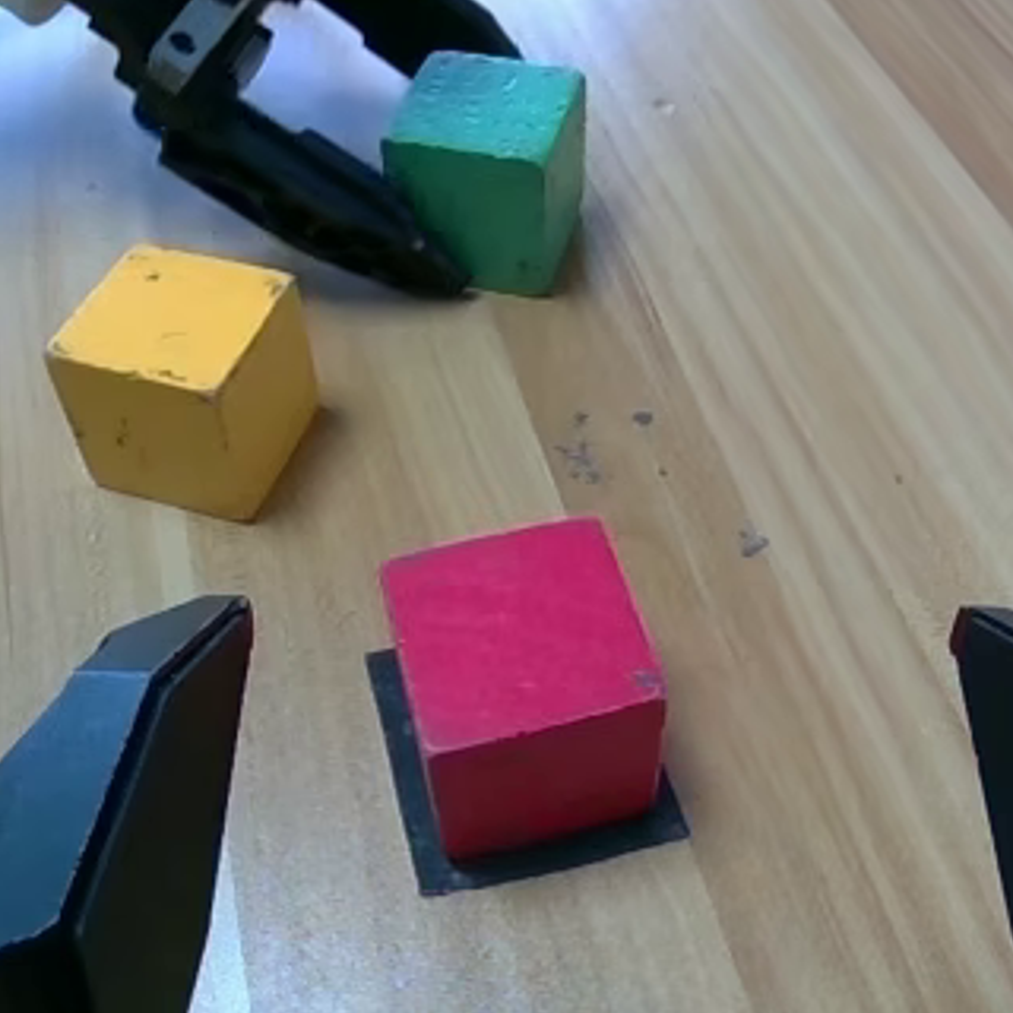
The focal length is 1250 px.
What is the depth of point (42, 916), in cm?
7.7
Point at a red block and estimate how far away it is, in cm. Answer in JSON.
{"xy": [533, 679], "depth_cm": 19.7}
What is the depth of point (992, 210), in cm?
32.4
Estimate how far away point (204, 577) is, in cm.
26.3
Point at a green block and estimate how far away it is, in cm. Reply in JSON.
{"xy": [485, 150], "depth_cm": 28.1}
